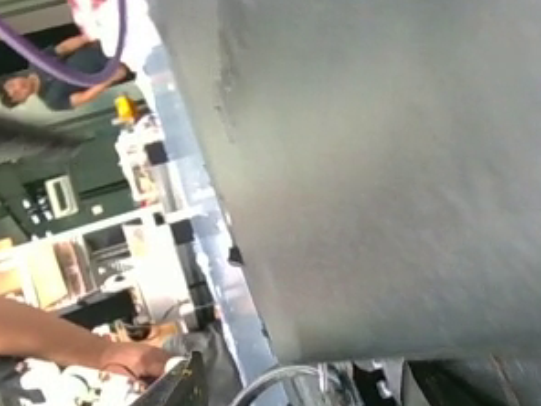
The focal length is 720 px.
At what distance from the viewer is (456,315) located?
78mm

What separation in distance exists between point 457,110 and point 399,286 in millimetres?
32

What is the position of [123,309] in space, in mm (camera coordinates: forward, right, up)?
(1065, -218, -160)

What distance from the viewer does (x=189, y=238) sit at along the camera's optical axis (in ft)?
2.69

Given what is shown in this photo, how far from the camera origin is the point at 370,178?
8.8 centimetres

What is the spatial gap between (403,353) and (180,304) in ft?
3.08

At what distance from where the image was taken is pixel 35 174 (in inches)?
170.85

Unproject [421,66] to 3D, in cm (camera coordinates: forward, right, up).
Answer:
(6.8, 1.4, 1.3)

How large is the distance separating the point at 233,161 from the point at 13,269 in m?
3.35

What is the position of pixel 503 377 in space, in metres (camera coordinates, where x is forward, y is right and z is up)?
(0.106, 0.036, -0.027)

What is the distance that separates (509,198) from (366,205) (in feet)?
0.10

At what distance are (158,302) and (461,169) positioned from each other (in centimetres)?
99.3

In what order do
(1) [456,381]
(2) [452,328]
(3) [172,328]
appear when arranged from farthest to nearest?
(3) [172,328]
(1) [456,381]
(2) [452,328]

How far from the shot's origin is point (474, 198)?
0.216ft

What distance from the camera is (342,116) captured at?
91mm

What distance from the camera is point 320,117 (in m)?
0.10

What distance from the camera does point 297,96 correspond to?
0.349 feet

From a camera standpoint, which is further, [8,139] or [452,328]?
[8,139]

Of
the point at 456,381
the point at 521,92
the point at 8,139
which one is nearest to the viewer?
the point at 521,92

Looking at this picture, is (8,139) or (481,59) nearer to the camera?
(481,59)

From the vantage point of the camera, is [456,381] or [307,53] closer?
[307,53]

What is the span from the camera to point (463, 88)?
62mm
